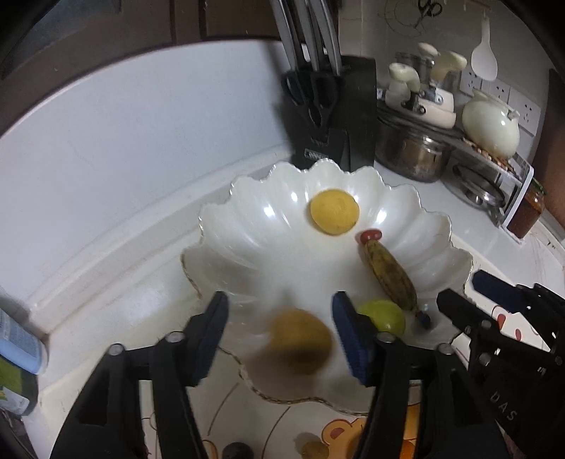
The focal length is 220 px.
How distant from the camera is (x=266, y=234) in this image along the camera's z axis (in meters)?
0.264

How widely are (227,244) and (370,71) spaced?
0.308 m

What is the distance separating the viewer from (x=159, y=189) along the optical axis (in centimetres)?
24.6

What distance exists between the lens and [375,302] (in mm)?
165

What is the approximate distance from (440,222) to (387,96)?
33.9 centimetres

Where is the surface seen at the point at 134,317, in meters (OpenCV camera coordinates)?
(-0.170, 0.091, 0.201)

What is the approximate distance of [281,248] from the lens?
0.261m

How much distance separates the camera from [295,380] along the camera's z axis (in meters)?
0.129

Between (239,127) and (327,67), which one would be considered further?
(239,127)

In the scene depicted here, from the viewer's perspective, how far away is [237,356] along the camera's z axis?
12.7 centimetres

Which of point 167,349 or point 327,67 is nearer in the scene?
point 167,349

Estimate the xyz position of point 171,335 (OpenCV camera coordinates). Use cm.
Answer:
(-4.3, 3.8, 7.3)

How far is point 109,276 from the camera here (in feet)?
0.738

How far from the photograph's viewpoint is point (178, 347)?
0.221ft

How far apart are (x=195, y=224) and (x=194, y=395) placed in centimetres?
22.6

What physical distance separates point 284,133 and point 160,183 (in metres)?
0.225

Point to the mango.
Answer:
(300,340)

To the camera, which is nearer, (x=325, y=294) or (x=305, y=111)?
(x=325, y=294)
